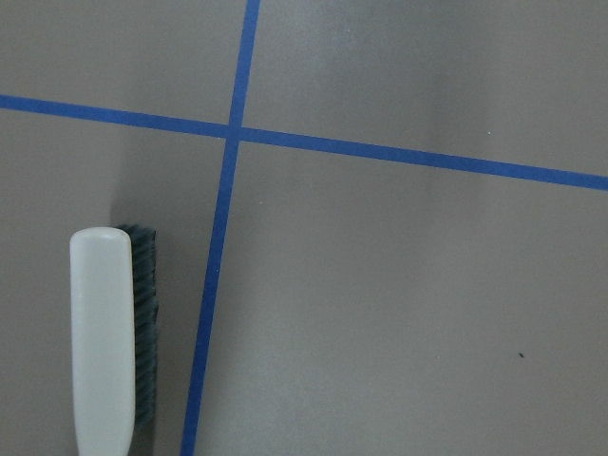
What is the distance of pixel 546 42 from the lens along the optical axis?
1.065ft

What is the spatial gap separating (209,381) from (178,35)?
258 millimetres

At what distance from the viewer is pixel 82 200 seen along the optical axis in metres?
0.33

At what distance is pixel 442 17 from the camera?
32.6 centimetres

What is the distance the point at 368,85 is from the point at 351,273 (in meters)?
0.14

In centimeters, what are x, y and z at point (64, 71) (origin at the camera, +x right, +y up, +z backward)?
(-18.1, 11.6, -32.8)

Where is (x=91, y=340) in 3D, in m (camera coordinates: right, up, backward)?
(-0.131, -0.070, -0.270)

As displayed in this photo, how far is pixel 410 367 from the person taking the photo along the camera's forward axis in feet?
1.06

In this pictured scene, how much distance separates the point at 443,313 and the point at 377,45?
0.669 feet

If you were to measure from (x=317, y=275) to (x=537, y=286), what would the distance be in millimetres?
161

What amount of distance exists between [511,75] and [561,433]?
0.27 metres

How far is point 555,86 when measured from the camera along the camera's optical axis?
32.4 cm

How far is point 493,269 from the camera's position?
12.71 inches

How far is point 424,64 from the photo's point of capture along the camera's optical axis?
32.5cm

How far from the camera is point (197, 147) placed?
32.7cm

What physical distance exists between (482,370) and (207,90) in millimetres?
289

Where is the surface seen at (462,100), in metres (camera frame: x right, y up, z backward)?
(0.116, 0.093, -0.325)

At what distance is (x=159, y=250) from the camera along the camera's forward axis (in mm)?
326
